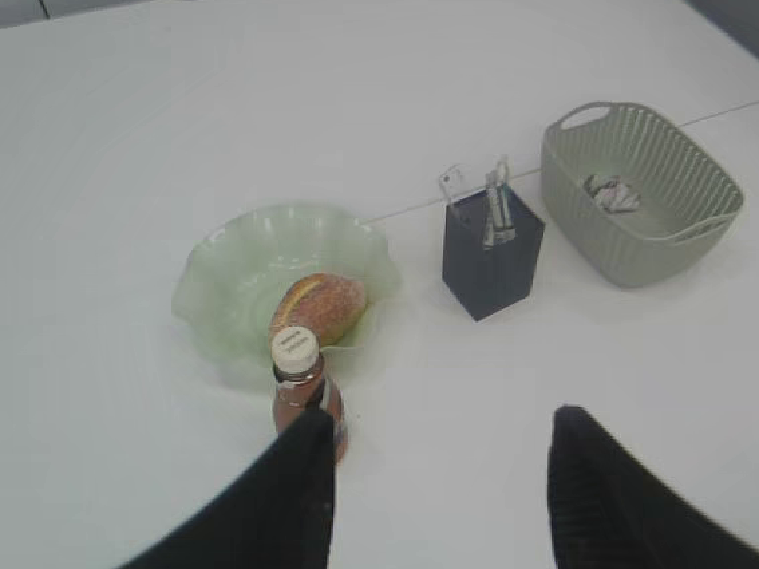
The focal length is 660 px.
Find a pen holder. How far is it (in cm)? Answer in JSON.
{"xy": [494, 257], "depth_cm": 62.3}
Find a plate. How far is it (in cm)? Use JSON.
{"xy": [221, 297], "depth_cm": 66.7}
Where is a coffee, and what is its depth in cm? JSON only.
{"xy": [309, 399], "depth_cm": 48.9}
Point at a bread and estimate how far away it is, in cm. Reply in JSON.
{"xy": [323, 308], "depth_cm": 60.8}
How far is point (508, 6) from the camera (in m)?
1.088
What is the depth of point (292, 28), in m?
1.036
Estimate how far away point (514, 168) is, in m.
0.840
